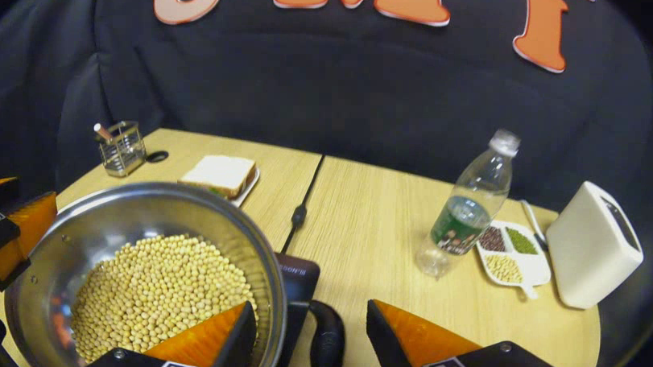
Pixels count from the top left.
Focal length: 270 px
1. How far into the scene is pixel (357, 304), counting from the camera? In centimetres, please. A rough figure will do. Number only.
28
2. I'd like the distance from the camera to pixel (138, 50). In centimetres, please. A rough figure will do. Number only.
55
3. How far apart are pixel (341, 252) and pixel (359, 257) in real space, point to point? In centimetres, please. A rough figure will do. Number only.
3
